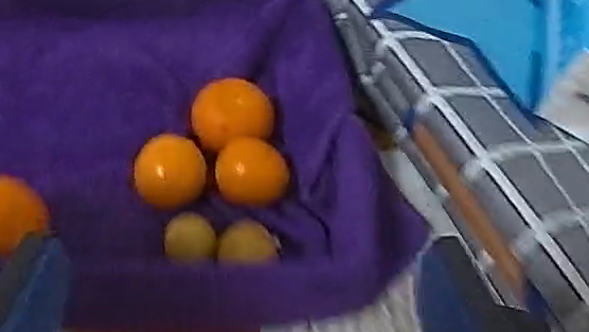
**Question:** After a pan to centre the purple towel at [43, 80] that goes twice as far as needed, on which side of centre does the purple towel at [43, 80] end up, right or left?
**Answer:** right

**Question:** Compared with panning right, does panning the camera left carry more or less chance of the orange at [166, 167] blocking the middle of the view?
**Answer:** more

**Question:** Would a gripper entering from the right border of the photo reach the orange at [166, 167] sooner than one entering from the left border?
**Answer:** no

